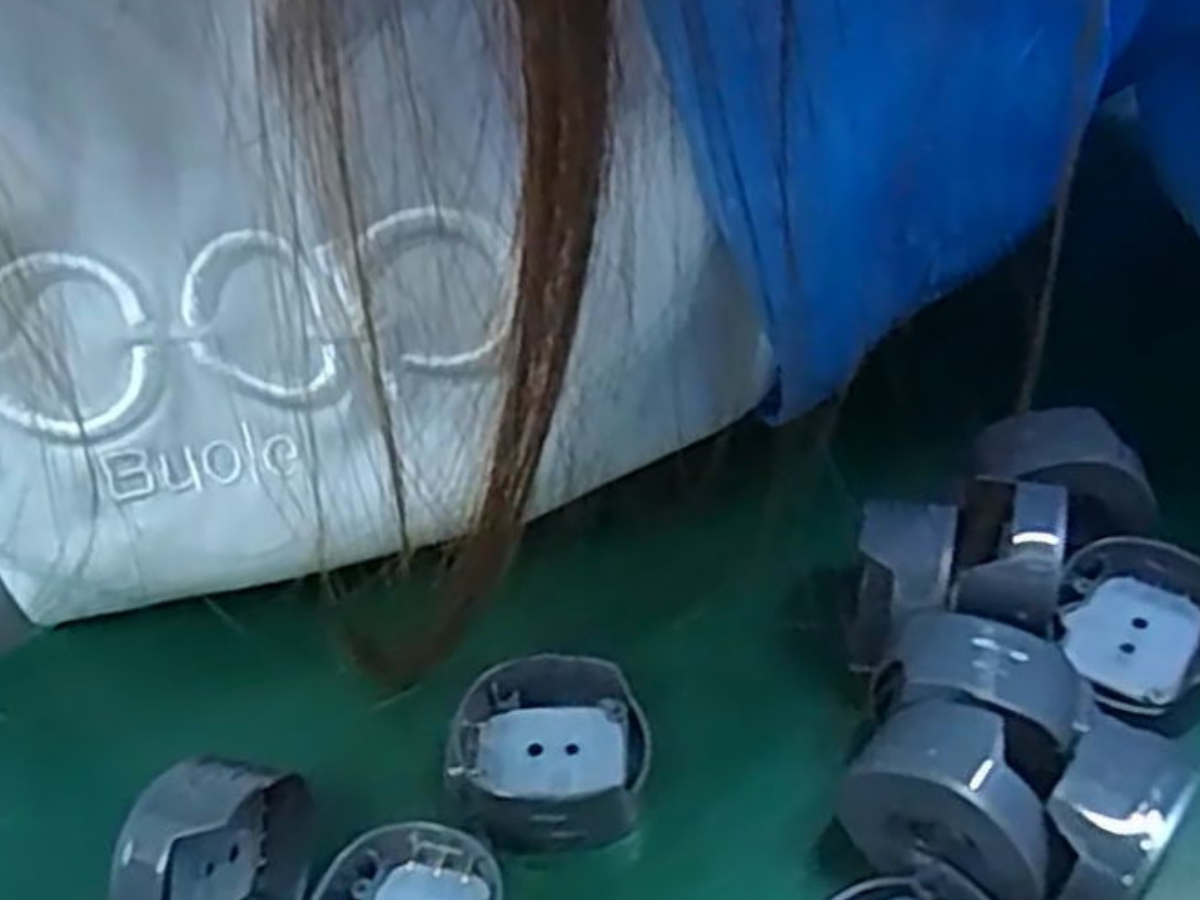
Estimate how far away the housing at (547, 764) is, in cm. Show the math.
Edge pixels: (445, 752), (650, 752)
True size: about 3.0 cm
Size in the image = 650 - 445 = 205 px
Focal length: about 1230 px
Depth = focal length * true size / size in the image = 1230 * 3.0 / 205 = 18.0 cm
